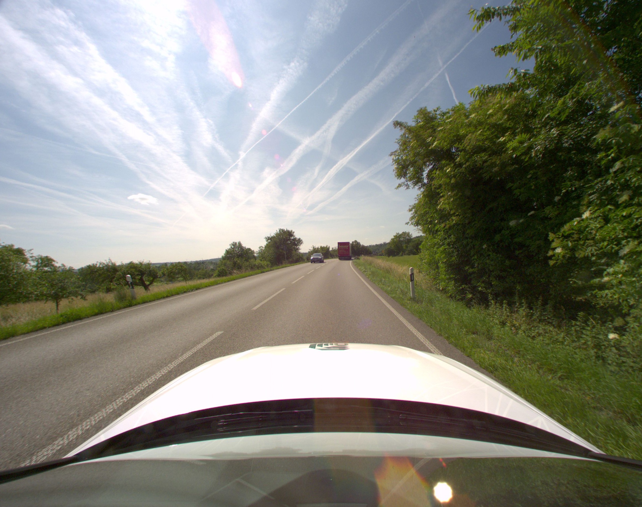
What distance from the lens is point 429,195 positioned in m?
8.78

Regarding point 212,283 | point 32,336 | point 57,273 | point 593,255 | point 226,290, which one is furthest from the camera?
point 57,273

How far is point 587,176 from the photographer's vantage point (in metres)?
3.91

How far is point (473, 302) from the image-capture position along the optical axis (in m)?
6.63

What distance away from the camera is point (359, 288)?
1007 cm

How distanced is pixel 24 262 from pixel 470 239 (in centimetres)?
2736

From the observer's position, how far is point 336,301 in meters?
7.44

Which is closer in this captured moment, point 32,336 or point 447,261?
point 32,336

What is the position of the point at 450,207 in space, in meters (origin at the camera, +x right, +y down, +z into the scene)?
(3.23, -1.15, 6.22)

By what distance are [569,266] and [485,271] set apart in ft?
7.42

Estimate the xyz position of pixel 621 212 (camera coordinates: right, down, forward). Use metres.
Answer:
(3.77, -0.50, 3.05)

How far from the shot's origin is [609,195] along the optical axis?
11.8ft

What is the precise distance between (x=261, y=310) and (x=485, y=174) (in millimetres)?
6426

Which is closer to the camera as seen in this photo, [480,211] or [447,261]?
[480,211]

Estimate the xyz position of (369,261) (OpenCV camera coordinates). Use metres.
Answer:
(6.17, 1.27, 33.90)

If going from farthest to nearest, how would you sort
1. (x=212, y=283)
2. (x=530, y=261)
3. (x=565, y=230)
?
(x=212, y=283), (x=530, y=261), (x=565, y=230)

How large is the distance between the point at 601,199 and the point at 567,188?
489 mm

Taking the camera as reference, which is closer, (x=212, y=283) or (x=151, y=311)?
(x=151, y=311)

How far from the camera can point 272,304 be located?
23.3ft

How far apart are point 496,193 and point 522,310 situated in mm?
3141

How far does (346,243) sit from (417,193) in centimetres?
4186

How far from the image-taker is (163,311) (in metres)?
6.78

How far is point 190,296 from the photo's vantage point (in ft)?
29.0
